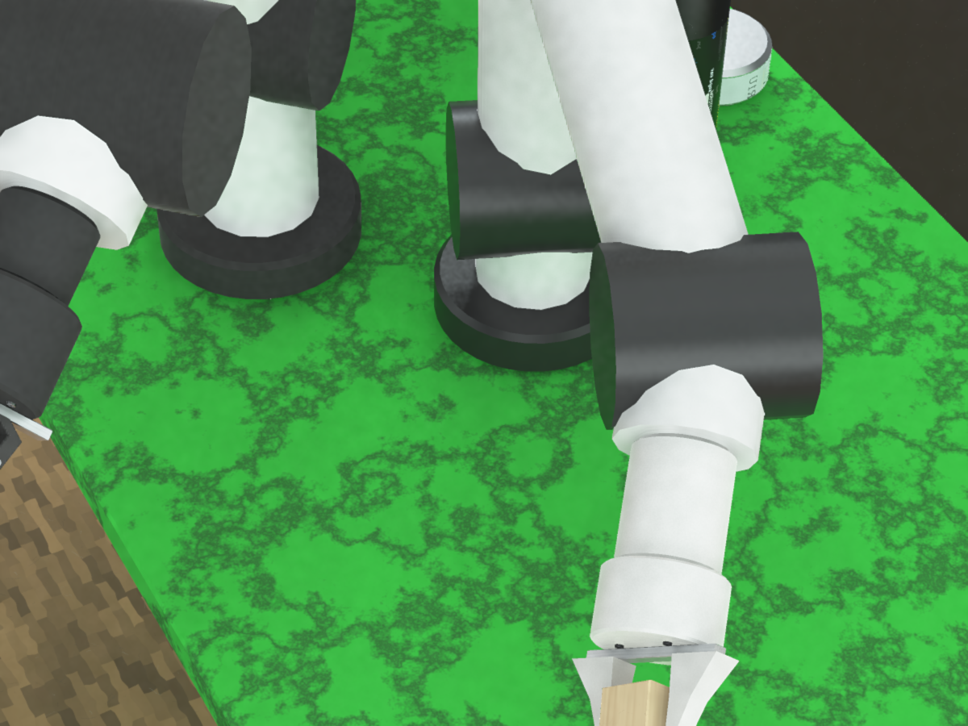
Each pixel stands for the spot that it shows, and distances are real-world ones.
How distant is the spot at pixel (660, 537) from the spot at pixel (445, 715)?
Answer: 0.23 m
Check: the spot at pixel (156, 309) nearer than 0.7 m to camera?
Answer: no
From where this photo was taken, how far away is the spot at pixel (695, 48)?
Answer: 1.66 m
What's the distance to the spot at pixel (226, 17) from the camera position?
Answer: 1.23 m
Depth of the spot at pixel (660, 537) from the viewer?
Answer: 1.28 m
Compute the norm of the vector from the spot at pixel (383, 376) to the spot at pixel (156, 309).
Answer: 0.17 m
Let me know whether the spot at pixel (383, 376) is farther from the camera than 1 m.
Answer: yes
